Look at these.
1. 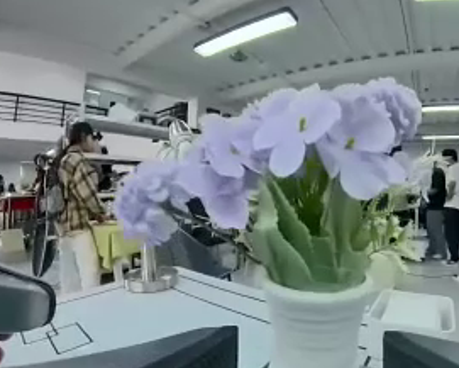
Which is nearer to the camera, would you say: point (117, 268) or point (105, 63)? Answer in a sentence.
In this photo, of point (117, 268) and point (105, 63), the one closer to the camera is point (117, 268).
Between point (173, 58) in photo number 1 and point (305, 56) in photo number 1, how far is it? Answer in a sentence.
Measured point to point, point (305, 56) in photo number 1 and point (173, 58) in photo number 1 are 1.82 m apart.
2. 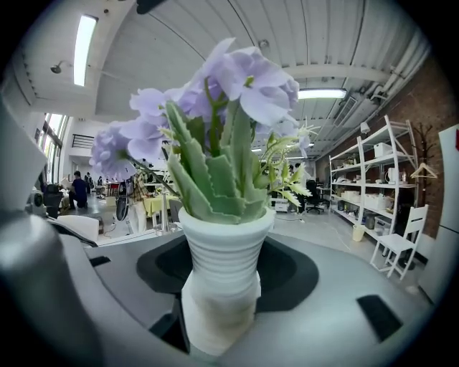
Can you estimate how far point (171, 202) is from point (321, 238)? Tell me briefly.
Straight-line distance, point (321, 238) to point (171, 202): 2.74 m.
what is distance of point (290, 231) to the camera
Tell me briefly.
The camera is separated from point (290, 231) by 2.01 m.
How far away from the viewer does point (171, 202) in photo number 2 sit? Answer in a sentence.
Point (171, 202) in photo number 2 has a depth from the camera of 1.58 m.
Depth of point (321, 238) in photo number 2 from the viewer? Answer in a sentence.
The range from the camera to point (321, 238) in photo number 2 is 1.55 m.
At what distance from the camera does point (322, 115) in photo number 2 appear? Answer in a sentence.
Relative to the camera, point (322, 115) in photo number 2 sits at a depth of 2.13 m.
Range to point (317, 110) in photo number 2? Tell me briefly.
Point (317, 110) in photo number 2 sits 1.99 m from the camera.
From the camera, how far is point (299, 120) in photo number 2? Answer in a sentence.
The distance between the camera and point (299, 120) in photo number 2 comes out to 2.61 m.
